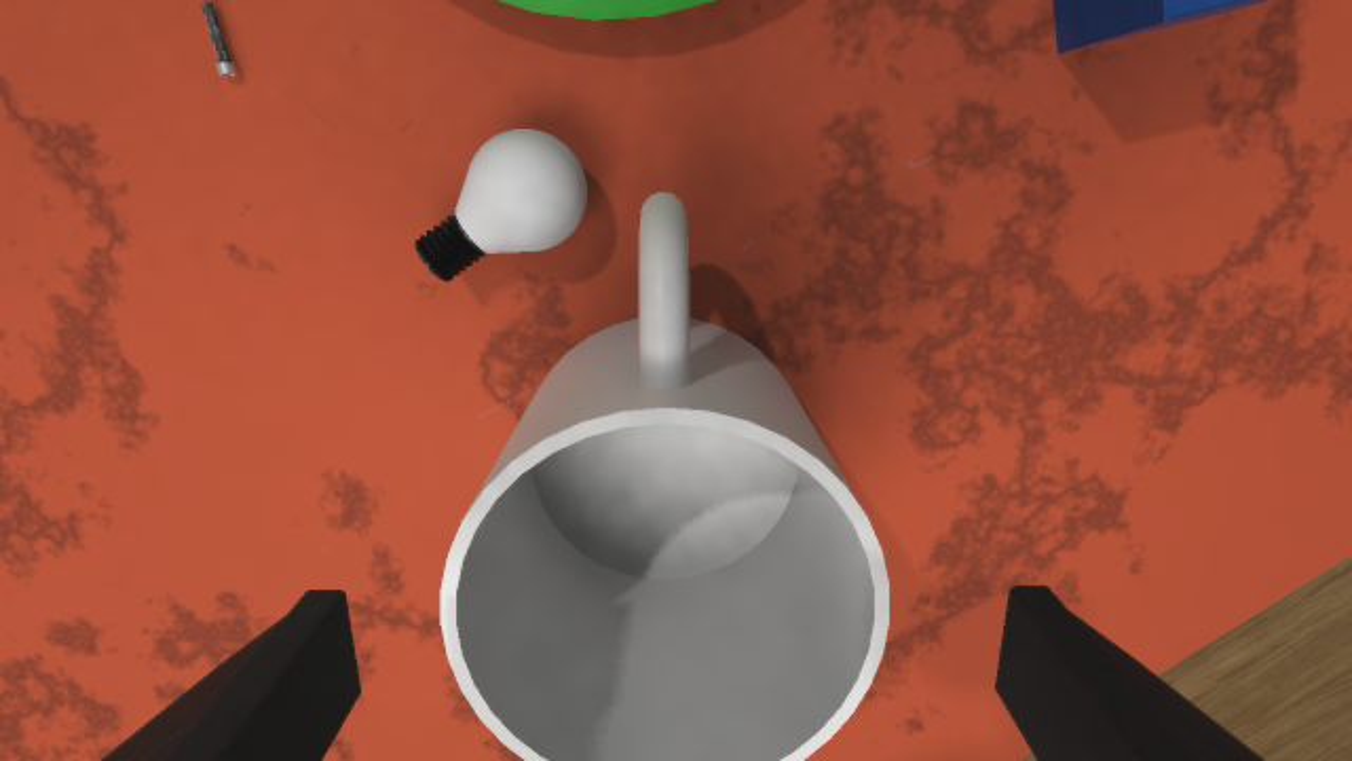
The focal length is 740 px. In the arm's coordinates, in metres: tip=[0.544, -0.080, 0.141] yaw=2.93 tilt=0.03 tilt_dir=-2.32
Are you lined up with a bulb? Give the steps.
Bulb: at (510, 203)
Going straight down, the gripper lands at: (670, 408)
Gap right in the image ≈ -0.039 m
Gap up in the image ≈ 0.061 m
Image right, in the arm's axes = (cos(yaw), sin(yaw)) = (cos(2.93), sin(2.93)) = (-0.978, 0.210)
Image up, in the arm's axes = (-sin(yaw), cos(yaw)) = (-0.210, -0.978)
Move = gap right × image right + gap up × image up = -0.039 × (-0.978, 0.210) + 0.061 × (-0.210, -0.978) = (0.025, -0.068) m
Target = tip + move = (0.544, -0.080) + (0.025, -0.068) = (0.569, -0.148) m
Distance to move = √(0.025² + (-0.068)²) = 0.072 m
Lined up (within 0.02 m)? 0.072 ≥ 0.02, so no
